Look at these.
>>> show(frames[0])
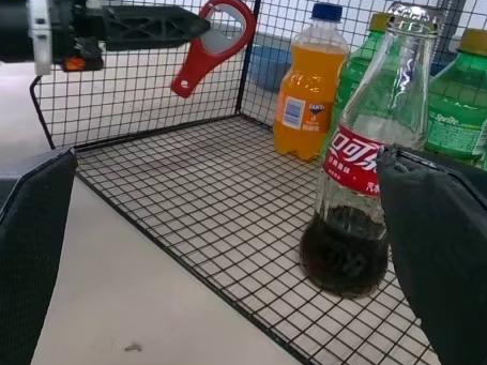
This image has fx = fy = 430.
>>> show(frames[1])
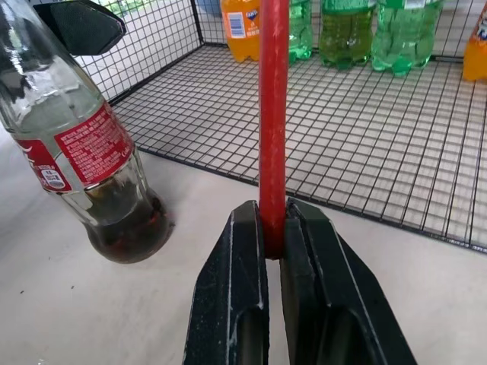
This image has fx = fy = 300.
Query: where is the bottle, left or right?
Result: left
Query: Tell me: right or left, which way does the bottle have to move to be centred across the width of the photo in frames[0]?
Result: left
